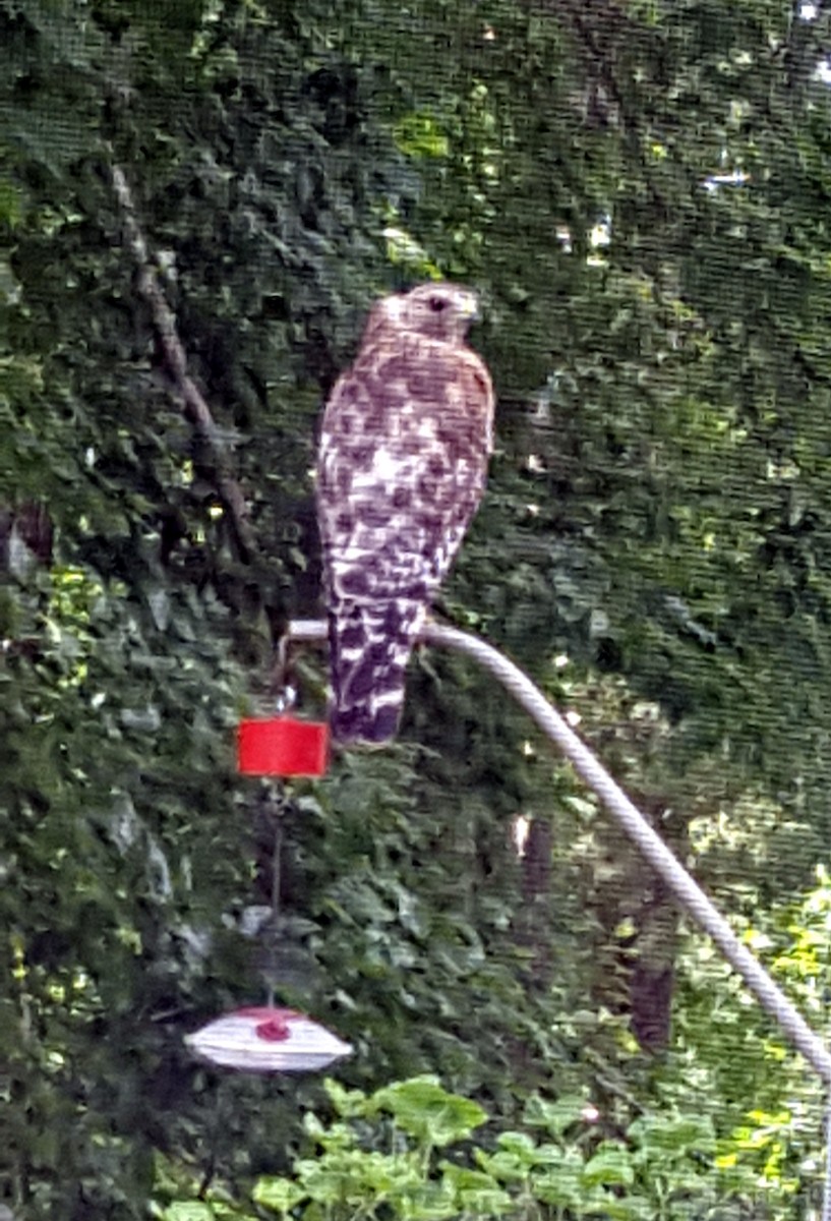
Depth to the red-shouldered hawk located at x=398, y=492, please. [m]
2.517 m
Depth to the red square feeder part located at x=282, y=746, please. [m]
2.450 m
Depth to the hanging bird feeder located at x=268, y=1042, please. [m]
2.481 m
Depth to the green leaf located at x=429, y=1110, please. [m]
2.496 m
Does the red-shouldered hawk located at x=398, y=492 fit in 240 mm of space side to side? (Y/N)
Y
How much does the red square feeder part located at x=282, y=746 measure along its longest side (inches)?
3.5 in
